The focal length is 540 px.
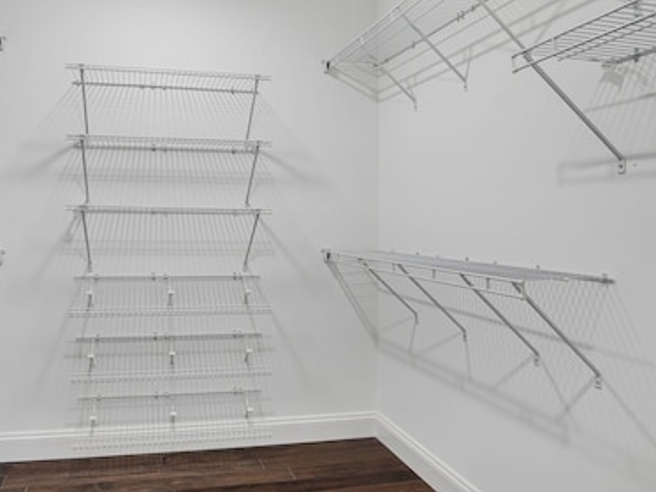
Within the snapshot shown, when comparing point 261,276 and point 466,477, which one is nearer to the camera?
point 466,477

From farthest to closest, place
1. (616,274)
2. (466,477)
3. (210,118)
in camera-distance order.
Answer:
(210,118)
(466,477)
(616,274)

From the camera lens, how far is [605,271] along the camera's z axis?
1614mm

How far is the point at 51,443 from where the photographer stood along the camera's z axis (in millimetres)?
2421

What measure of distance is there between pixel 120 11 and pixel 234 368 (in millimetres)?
1837

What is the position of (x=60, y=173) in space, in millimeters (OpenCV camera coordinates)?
(-1268, -347, 2420)

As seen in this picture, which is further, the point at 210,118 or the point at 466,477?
the point at 210,118

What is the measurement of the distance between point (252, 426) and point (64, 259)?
48.9 inches

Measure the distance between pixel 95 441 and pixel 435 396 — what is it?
1593mm

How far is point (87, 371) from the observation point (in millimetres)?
2465

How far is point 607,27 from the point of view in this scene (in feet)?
5.01

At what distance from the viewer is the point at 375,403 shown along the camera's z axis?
9.77ft

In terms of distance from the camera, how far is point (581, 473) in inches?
67.1

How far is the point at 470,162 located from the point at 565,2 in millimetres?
640

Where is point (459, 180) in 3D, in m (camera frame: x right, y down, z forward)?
(0.52, -0.27, 2.27)

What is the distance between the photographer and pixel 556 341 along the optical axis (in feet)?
5.84

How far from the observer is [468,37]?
2.20 m

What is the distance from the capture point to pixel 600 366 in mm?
1627

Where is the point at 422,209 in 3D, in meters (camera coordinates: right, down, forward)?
(0.42, -0.17, 2.54)

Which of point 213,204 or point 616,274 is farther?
point 213,204

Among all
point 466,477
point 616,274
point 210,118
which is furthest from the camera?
point 210,118

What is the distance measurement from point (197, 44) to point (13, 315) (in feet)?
5.17

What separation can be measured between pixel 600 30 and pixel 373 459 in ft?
6.65
